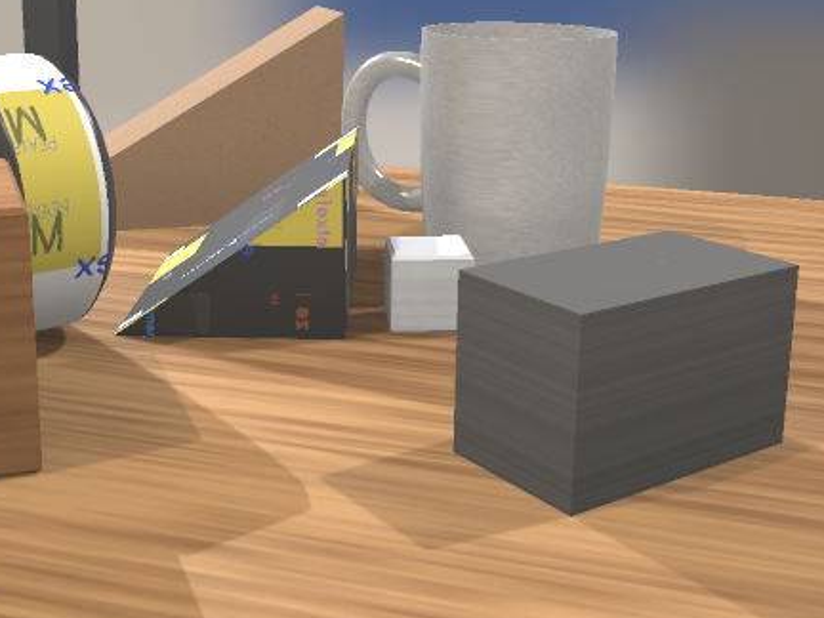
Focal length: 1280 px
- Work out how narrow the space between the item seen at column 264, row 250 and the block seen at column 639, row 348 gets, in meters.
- 0.085m
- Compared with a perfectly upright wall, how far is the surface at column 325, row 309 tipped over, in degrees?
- 0 degrees
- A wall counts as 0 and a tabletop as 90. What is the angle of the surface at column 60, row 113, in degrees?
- 43 degrees
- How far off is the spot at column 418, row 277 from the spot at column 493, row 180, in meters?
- 0.061m
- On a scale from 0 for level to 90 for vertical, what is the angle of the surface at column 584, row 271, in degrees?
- 0 degrees
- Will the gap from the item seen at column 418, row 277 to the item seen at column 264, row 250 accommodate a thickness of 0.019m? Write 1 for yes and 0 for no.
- 0
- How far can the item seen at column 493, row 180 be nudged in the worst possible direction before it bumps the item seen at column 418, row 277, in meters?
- 0.027m
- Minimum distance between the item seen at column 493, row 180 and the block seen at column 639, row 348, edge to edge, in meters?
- 0.099m
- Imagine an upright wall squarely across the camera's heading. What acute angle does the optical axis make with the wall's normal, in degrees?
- 18 degrees
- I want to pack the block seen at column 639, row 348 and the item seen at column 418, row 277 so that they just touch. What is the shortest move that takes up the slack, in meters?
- 0.068m
